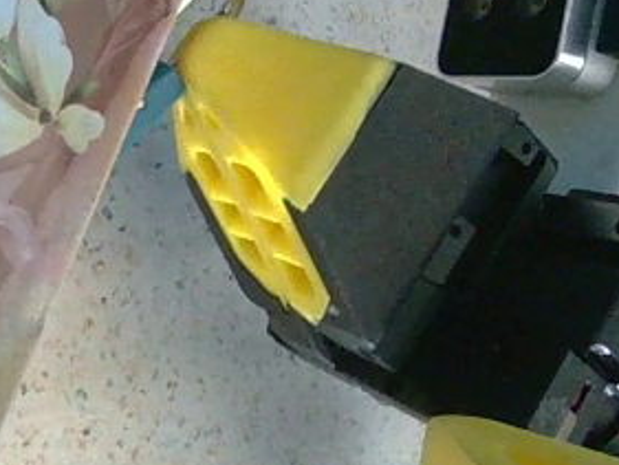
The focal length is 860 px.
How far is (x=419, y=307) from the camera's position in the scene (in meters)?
0.188

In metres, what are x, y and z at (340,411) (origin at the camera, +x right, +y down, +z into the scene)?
(0.011, 0.072, 0.365)

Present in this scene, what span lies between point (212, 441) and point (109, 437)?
4.9 cm

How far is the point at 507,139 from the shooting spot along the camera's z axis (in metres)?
0.193

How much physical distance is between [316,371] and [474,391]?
0.573 feet

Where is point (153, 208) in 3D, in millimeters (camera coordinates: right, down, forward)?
(-49, -8, 267)

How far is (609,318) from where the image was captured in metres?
0.174

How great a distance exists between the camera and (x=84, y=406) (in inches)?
9.43

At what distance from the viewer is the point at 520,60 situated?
0.735 ft

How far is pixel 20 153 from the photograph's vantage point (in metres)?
0.109

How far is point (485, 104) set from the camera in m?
0.182

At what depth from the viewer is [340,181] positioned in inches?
6.48

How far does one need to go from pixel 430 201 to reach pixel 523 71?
0.210 ft

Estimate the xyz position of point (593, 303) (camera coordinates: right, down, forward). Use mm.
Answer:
(54, 13, 177)

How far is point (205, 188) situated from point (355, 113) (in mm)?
43

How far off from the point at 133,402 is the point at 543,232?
0.128 m

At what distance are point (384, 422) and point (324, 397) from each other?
0.053 m

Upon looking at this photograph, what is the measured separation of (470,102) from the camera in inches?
7.06
